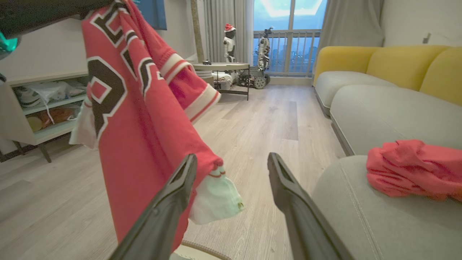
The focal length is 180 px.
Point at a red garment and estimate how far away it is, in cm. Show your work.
Location: (413, 168)
Edges: (413, 193), (417, 140)
Apparent size = sqrt((417 - 413)^2 + (193 - 140)^2) = 53 px
Actual size ≈ 9.6 cm
Distance from the camera = focal length * actual size / apparent size = 180 * 9.6 / 53 = 32.6 cm
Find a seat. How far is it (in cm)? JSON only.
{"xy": [403, 228], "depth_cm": 27.8}
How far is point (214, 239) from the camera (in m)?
0.643
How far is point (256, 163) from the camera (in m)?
1.085
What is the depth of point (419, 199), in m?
0.318
